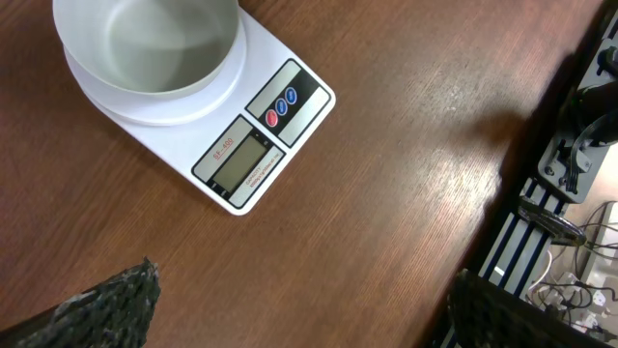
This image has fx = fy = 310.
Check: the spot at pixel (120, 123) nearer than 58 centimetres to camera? Yes.
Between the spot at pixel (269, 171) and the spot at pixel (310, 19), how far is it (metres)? 0.170
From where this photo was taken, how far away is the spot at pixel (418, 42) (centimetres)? 35.4
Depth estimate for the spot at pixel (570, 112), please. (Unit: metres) 0.351
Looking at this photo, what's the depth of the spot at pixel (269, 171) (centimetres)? 29.1
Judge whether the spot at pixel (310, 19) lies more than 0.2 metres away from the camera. Yes.
